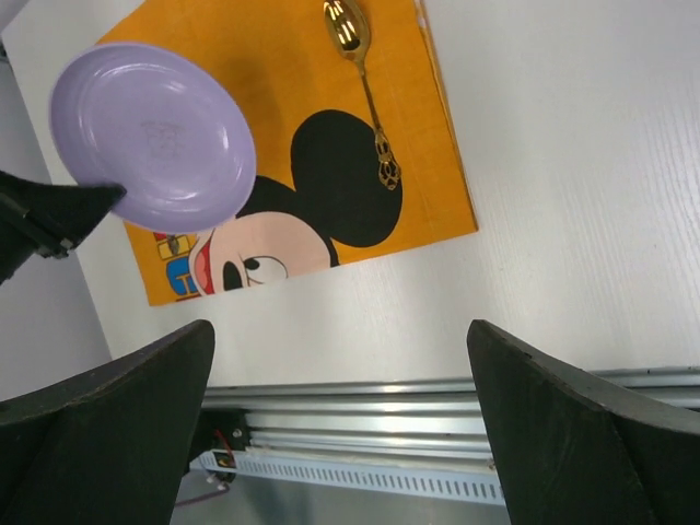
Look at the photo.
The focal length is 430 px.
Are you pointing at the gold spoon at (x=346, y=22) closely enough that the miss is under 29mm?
nope
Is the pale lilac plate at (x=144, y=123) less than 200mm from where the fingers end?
nope
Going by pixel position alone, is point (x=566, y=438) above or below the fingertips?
below
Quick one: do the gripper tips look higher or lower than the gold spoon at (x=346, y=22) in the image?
lower
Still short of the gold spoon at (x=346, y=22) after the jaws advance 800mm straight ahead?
nope
